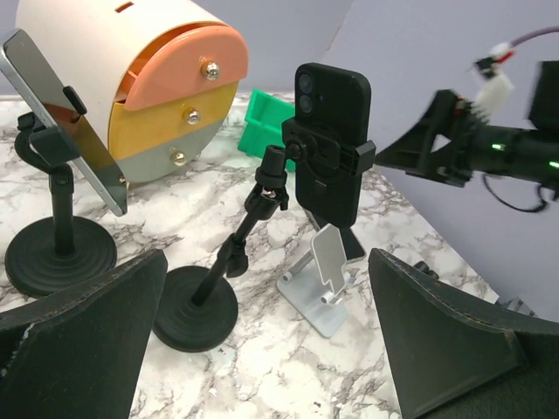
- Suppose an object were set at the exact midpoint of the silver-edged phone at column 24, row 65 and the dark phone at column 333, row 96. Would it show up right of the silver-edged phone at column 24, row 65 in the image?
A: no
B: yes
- B: yes
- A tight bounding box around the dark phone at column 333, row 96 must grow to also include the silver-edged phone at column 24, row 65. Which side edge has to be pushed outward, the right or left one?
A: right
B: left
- B: left
